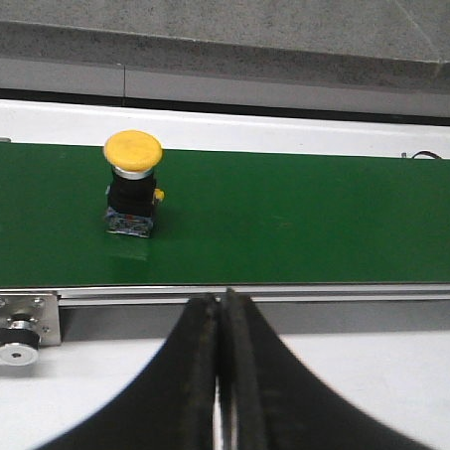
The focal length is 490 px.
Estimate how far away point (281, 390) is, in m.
0.075
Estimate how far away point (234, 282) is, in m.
0.348
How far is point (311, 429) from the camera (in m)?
0.064
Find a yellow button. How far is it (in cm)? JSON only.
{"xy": [134, 151], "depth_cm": 31.1}
